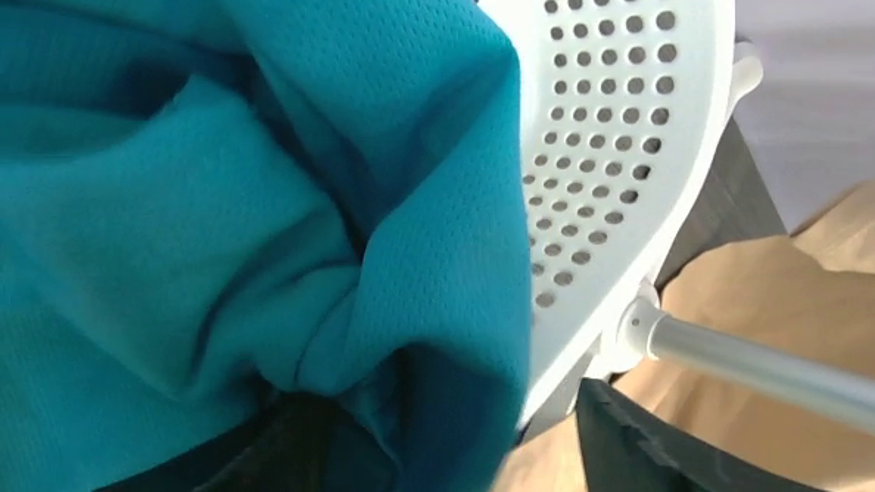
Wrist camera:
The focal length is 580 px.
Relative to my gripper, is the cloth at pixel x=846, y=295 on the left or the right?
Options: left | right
right
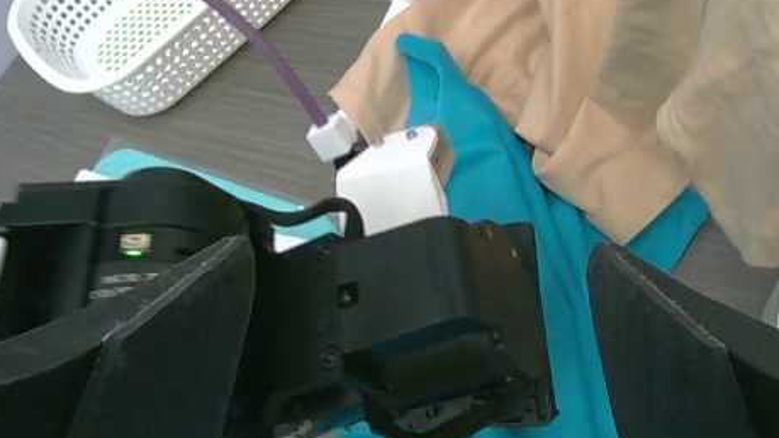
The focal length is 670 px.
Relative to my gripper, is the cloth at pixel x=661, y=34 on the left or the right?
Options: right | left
right
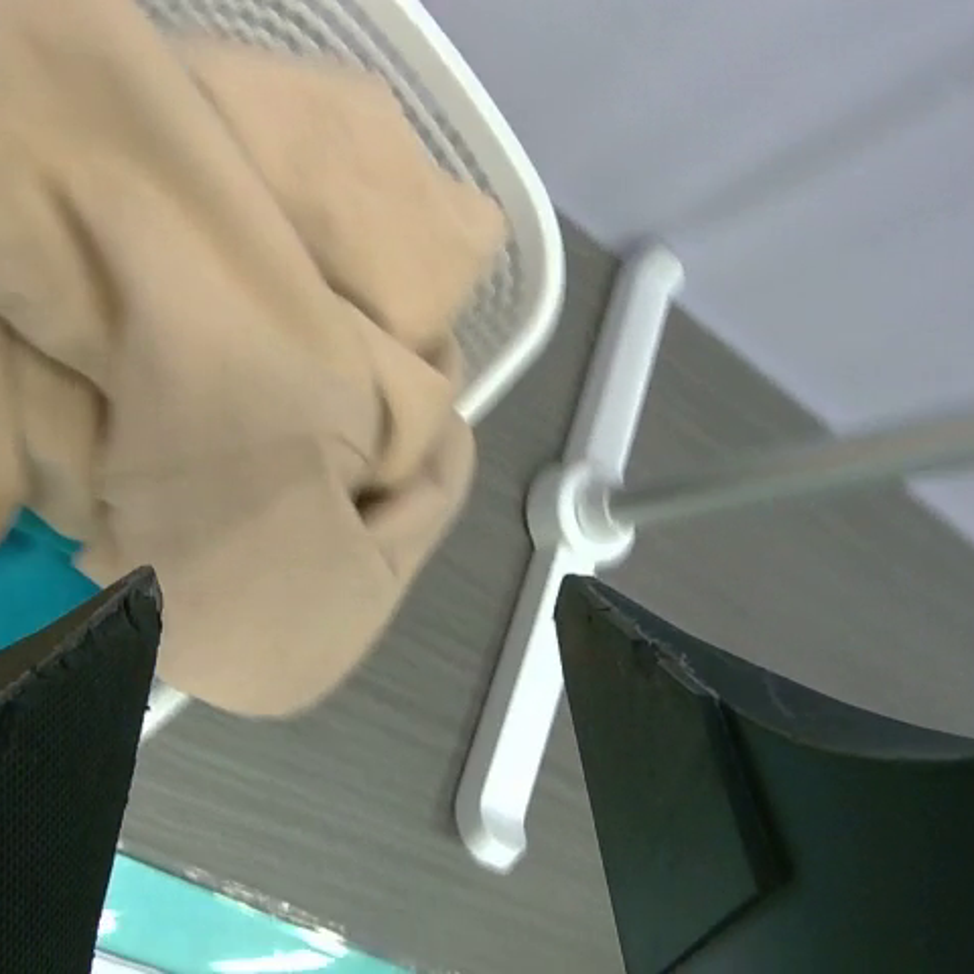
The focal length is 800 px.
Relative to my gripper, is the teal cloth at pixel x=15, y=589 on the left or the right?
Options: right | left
left
